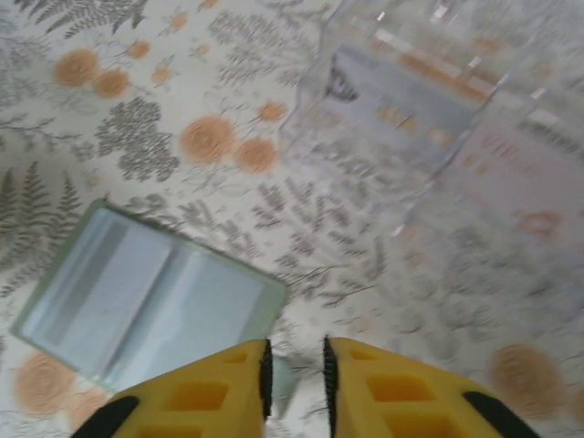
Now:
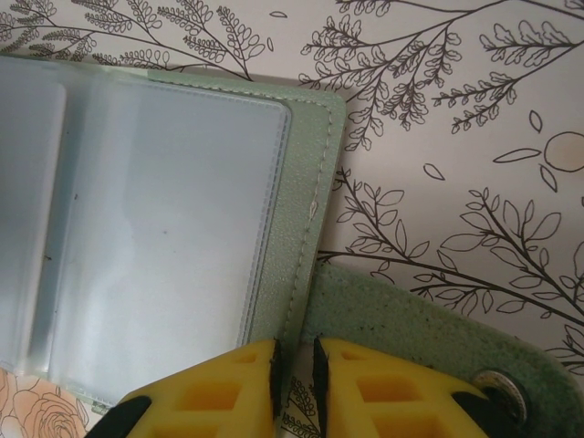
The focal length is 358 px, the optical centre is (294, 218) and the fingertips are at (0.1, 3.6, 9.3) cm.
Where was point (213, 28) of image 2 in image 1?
[240, 240]
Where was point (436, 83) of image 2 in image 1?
[320, 288]
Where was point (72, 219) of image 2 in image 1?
[152, 306]
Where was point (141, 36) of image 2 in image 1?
[207, 232]
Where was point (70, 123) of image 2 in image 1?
[166, 263]
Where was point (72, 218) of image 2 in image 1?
[152, 305]
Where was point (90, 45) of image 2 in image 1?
[181, 227]
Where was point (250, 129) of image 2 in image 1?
[246, 288]
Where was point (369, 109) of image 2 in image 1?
[294, 291]
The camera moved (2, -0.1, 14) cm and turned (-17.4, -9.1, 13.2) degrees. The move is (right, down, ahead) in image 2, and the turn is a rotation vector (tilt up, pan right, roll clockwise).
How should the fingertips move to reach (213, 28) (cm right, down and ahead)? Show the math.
Same point in image 1: (240, 240)
Lens distortion: small
With the camera's turn undone = (240, 240) rotated by (17.4, 9.1, -13.2) degrees = (290, 136)
Disparity in y = 136 − 28 = 108 px
Pixels from centre = 136 − 218 = -82 px
Depth = (focal length × move down − pixels from centre × move ahead) / disparity = (358 × (-0.1) − (-82) × 14) / 108 = (-35.8 − (-1148)) / 108 = 1112.2 / 108 = 10.3 cm
Right of the camera = (x − centre x) × depth / focal length = (213 − 294) × 10.3 / 358 = -2.3 cm
Down from the camera = (y − centre y) × depth / focal length = (28 − 218) × 10.3 / 358 = -5.5 cm
From the fingertips = (right, down, depth) − fingertips = (-2.3, -5.5, 10.3) − (0.1, 3.6, 9.3) = (-2.4, -9.1, 1.0) cm
Between the fingers? no
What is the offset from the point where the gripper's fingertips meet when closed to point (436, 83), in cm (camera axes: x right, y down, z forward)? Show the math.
Same point in image 1: (320, 288)
Lens distortion: small
With the camera's turn undone = (320, 288) rotated by (17.4, 9.1, -13.2) degrees = (381, 165)
Disparity in y = 165 − 83 = 82 px
Pixels from centre = 165 − 218 = -53 px
Depth = (focal length × move down − pixels from centre × move ahead) / disparity = (358 × (-0.1) − (-53) × 14) / 82 = (-35.8 − (-742)) / 82 = 706.2 / 82 = 8.6 cm
Right of the camera = (x − centre x) × depth / focal length = (436 − 294) × 8.6 / 358 = 3.4 cm
Down from the camera = (y − centre y) × depth / focal length = (83 − 218) × 8.6 / 358 = -3.2 cm
From the fingertips = (right, down, depth) − fingertips = (3.4, -3.2, 8.6) − (0.1, 3.6, 9.3) = (3.3, -6.8, -0.7) cm
Between the fingers? no
